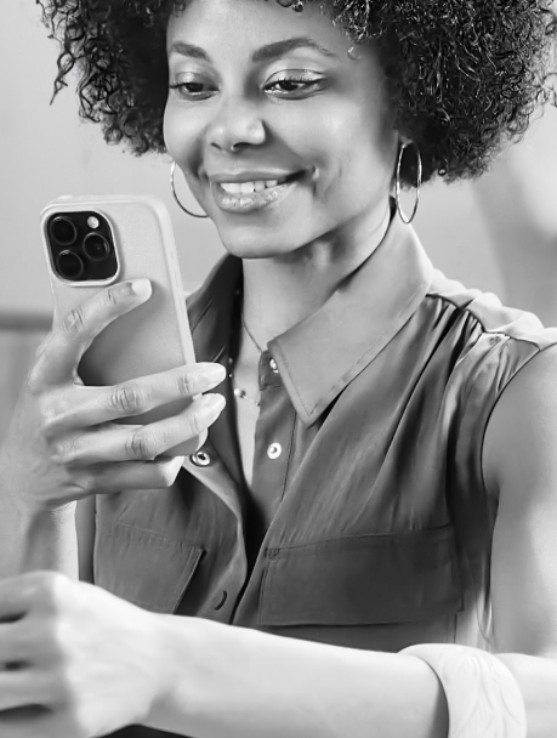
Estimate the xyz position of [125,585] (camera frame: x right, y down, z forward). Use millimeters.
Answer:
(-116, 165, 1050)

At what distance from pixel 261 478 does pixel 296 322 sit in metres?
0.13

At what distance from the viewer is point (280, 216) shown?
0.99 metres

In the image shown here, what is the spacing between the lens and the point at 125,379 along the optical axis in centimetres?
91

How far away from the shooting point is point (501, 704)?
2.21ft

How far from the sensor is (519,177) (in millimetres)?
1538

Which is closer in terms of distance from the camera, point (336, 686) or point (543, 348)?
point (336, 686)

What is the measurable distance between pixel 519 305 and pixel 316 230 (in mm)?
582

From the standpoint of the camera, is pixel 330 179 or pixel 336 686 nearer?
pixel 336 686

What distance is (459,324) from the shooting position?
1017mm

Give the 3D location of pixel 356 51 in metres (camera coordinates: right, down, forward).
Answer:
(0.06, -0.23, 1.03)

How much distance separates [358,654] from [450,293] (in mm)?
446

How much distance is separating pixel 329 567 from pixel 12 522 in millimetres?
222

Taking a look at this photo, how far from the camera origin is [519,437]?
35.7 inches

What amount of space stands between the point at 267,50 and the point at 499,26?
223 mm

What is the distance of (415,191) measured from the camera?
1.15 meters

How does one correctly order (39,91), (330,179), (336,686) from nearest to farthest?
(336,686), (330,179), (39,91)

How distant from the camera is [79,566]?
1.12m

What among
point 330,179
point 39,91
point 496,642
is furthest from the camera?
point 39,91

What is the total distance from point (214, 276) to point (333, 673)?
0.51 meters

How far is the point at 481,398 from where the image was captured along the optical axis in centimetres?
96

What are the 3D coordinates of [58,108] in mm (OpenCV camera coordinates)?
(-274, -324, 1718)

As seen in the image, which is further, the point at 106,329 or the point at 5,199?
the point at 5,199
